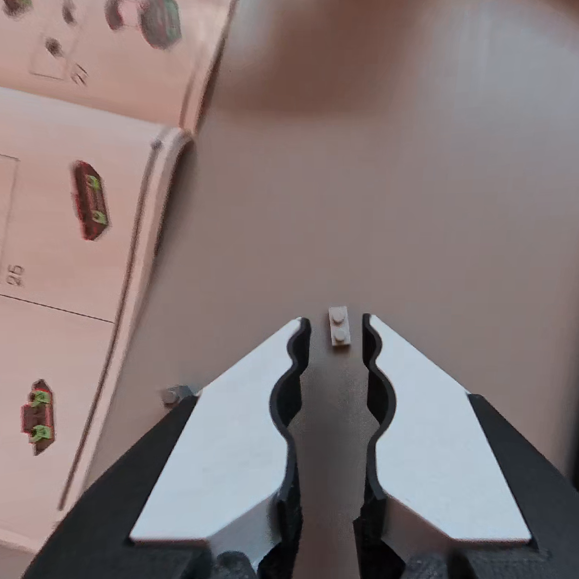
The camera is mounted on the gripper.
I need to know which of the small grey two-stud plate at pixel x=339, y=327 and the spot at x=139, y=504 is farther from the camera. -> the small grey two-stud plate at pixel x=339, y=327
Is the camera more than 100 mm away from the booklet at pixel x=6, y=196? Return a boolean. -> true
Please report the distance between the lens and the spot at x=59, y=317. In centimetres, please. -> 18.4 cm
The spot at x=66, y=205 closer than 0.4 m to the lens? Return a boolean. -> true
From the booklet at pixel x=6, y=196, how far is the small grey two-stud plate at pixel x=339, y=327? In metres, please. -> 0.158 m
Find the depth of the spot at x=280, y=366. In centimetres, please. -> 10.4 cm
